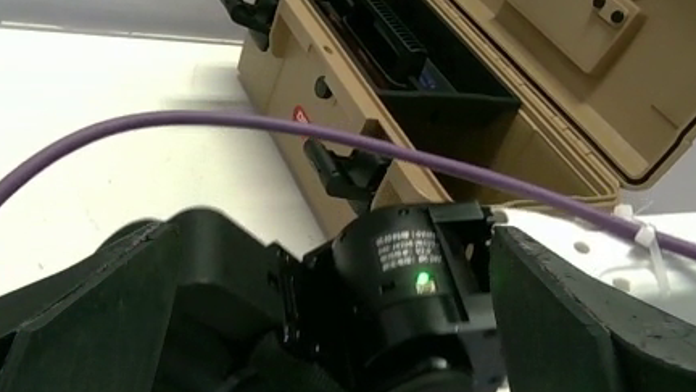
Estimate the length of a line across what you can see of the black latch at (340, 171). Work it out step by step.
Real size ≈ 6.6 cm
Opposite edges: (308, 157), (376, 188)
Size in pixels = sqrt((376 - 308)^2 + (188 - 157)^2) = 75 px
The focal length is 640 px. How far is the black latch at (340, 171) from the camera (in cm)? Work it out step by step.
Distance = focal length * real size / size in pixels = 640 * 6.6 / 75 = 56.3 cm
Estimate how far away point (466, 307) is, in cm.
23.6
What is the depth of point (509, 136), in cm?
70.4
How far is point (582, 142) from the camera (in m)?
0.653
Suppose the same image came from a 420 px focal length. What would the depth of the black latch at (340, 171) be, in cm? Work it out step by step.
Distance = focal length * real size / size in pixels = 420 * 6.6 / 75 = 37.0 cm
